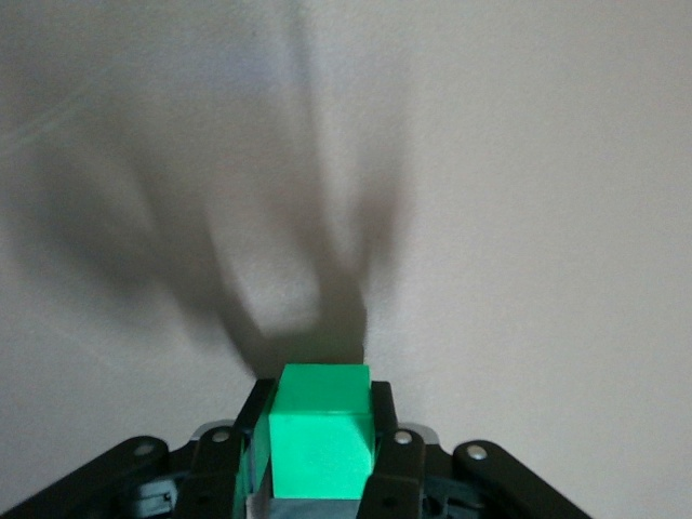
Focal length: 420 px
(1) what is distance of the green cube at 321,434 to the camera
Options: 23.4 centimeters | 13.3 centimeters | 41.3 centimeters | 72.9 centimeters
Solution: 13.3 centimeters
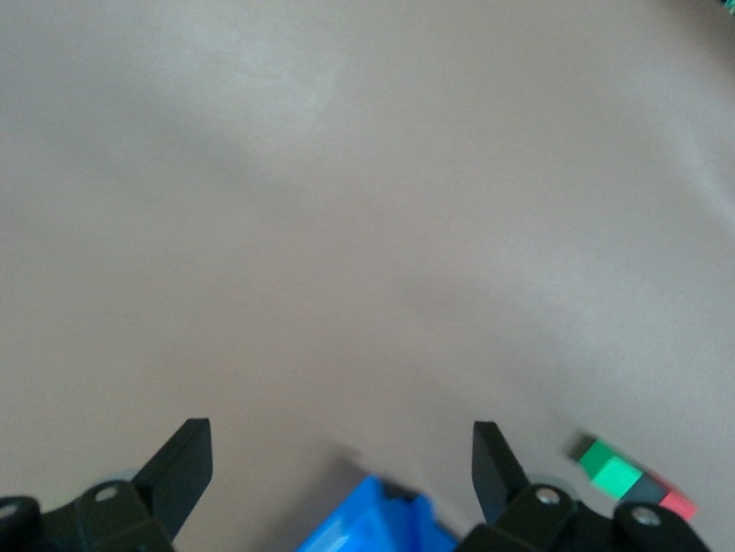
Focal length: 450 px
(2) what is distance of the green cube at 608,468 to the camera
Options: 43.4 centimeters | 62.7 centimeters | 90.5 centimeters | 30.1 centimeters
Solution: 43.4 centimeters
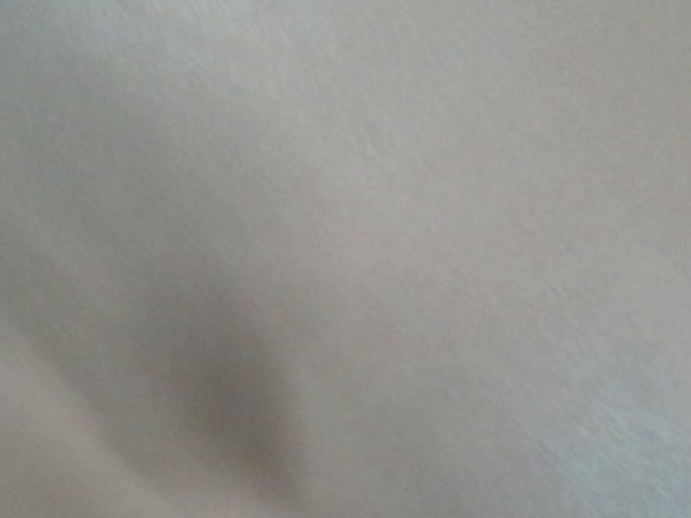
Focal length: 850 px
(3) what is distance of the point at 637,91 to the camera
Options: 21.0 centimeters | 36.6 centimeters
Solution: 21.0 centimeters
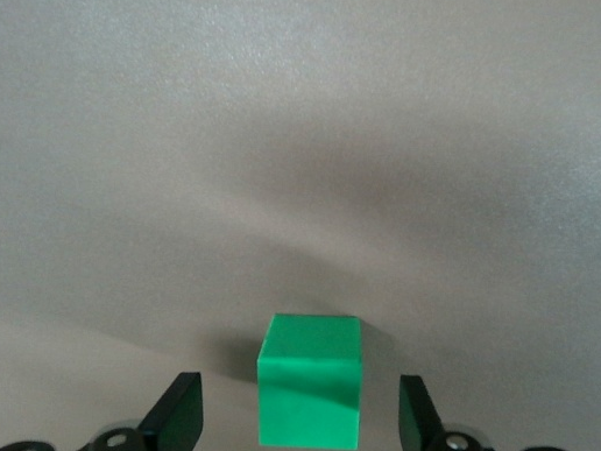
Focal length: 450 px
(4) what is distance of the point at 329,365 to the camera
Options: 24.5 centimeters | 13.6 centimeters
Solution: 13.6 centimeters
